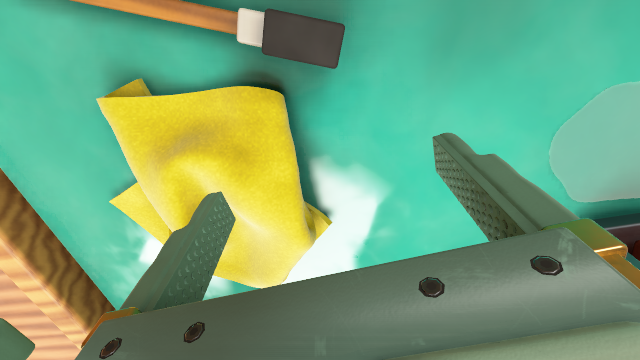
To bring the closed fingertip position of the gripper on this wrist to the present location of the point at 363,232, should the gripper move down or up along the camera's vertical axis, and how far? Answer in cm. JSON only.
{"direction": "down", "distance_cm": 4.1}

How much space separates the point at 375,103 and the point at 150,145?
14.3cm

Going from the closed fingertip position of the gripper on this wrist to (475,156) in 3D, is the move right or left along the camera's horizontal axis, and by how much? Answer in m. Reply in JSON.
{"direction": "right", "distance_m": 0.057}

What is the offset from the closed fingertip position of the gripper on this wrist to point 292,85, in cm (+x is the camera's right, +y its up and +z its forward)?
(-2.1, 5.9, 2.8)

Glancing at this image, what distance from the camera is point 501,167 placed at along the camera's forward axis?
0.103 meters

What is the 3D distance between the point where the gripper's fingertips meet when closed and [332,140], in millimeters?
51

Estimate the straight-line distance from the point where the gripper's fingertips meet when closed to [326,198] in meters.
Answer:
0.065

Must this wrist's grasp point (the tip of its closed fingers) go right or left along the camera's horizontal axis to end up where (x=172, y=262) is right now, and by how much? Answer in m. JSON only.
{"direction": "left", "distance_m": 0.059}

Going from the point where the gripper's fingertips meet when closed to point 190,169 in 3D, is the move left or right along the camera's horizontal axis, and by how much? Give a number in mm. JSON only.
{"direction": "left", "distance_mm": 83}

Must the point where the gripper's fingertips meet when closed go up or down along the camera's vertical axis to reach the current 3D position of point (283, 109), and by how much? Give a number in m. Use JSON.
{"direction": "up", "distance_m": 0.043}

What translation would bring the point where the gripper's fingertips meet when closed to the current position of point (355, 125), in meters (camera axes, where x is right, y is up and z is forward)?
(0.020, 0.036, 0.037)

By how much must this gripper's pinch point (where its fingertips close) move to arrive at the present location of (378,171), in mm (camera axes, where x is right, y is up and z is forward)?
(37, 6, 50)

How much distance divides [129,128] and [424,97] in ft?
0.602

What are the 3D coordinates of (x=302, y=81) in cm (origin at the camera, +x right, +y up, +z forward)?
(-1.1, 6.1, 17.9)

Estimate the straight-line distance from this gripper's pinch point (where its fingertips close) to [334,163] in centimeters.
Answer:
5.2

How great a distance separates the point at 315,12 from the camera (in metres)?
0.162

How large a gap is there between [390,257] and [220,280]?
6.03 inches

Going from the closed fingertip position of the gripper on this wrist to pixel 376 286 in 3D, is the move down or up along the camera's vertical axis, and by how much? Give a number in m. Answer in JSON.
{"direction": "down", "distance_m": 0.021}

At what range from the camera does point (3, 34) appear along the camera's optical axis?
0.590 ft

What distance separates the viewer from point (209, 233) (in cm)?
13.4
